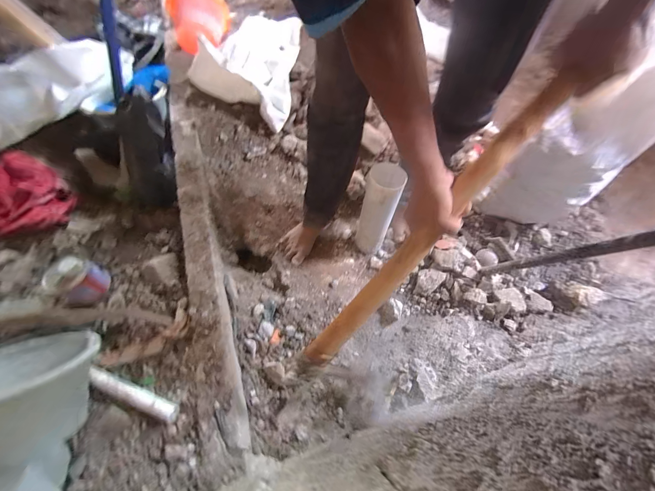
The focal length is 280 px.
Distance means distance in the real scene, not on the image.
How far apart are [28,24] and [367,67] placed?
1128 millimetres

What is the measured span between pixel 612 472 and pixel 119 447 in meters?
0.787

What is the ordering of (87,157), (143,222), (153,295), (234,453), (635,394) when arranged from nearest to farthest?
(635,394) < (234,453) < (153,295) < (143,222) < (87,157)

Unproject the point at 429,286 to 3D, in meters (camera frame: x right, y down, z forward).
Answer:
(0.300, 0.120, 0.825)

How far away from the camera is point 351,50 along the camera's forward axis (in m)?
0.373

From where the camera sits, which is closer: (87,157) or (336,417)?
(336,417)

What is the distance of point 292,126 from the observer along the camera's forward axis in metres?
1.057

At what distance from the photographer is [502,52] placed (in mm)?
562

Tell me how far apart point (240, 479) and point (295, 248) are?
55.7 cm

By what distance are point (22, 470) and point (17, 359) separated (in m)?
0.225

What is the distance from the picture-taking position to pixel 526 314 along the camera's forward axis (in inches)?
32.56

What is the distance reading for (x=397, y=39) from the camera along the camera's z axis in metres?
0.352

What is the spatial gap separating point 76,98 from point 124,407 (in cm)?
100.1

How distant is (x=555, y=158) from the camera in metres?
0.771

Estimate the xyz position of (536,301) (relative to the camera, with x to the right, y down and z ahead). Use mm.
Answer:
(628, 168, 845)

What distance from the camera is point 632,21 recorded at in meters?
0.329

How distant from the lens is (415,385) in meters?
0.702

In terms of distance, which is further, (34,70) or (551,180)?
(34,70)

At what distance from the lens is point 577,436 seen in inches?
9.63

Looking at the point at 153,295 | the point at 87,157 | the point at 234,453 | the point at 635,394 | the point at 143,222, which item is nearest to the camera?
the point at 635,394

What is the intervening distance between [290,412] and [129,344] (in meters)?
0.422

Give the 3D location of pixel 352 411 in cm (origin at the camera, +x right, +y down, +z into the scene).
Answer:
(5.5, 37.3, 63.1)

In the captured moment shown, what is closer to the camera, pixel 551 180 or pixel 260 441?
pixel 260 441
